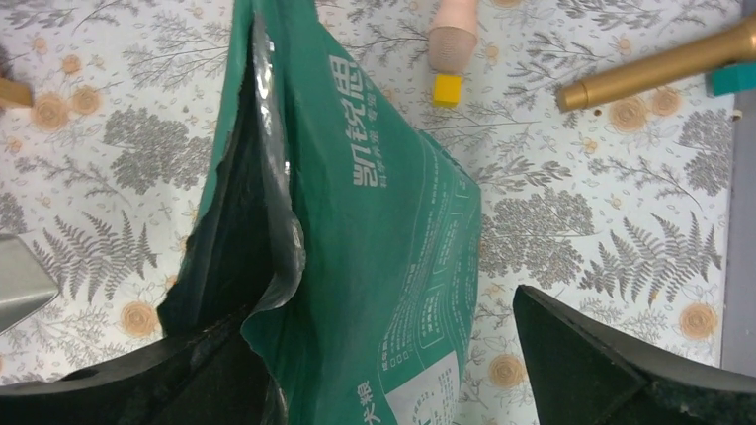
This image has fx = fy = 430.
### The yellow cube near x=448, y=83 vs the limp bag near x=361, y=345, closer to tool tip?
The limp bag

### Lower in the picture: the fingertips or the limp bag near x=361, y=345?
The limp bag near x=361, y=345

